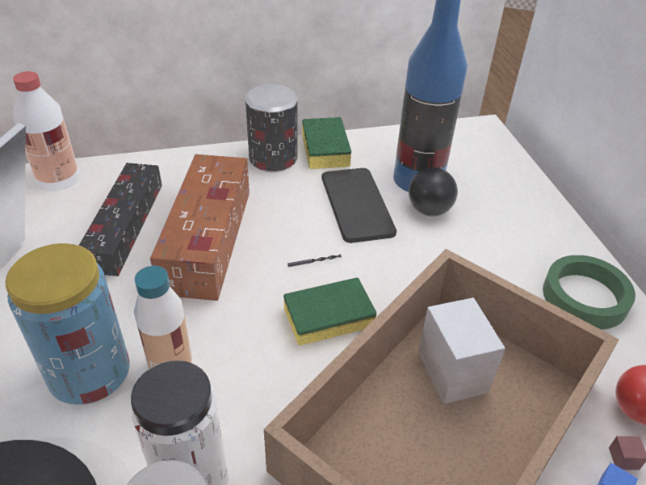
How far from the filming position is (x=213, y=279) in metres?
0.707

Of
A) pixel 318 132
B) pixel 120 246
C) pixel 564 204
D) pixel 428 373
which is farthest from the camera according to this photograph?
pixel 318 132

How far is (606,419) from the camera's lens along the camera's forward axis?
2.068 feet

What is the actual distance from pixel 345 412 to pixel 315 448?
4.9cm

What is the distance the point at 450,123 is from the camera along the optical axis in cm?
82.4

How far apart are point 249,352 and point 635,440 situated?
1.301 feet

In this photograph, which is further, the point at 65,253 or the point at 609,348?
the point at 609,348

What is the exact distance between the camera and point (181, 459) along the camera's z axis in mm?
472

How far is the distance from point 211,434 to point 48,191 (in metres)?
0.543

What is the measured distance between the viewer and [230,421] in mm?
616

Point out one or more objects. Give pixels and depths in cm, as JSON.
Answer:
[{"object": "jar", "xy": [69, 322], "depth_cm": 54.0}, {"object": "phone", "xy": [358, 205], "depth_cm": 85.9}]

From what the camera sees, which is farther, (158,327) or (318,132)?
(318,132)

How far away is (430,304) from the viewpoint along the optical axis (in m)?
0.719

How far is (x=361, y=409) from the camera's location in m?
0.627

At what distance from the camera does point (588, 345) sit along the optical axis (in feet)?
2.058

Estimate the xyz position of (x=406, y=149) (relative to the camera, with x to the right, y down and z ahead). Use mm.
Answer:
(116, -129, 859)

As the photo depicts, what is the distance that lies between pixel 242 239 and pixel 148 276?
256 mm

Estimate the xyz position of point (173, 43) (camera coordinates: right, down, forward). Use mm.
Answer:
(-225, -299, 927)
